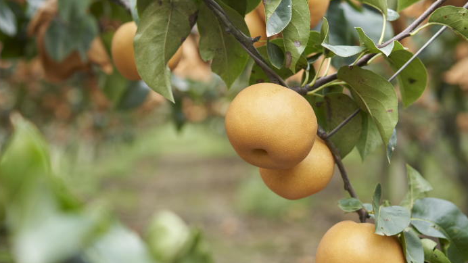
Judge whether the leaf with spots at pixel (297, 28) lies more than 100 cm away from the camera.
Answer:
No.
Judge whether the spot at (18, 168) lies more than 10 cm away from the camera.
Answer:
Yes.
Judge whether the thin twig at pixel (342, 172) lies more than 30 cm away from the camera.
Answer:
Yes.
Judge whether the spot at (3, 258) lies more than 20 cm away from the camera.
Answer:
Yes.
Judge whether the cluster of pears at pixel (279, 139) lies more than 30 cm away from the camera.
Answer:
Yes.
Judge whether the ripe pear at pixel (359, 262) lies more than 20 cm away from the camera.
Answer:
Yes.
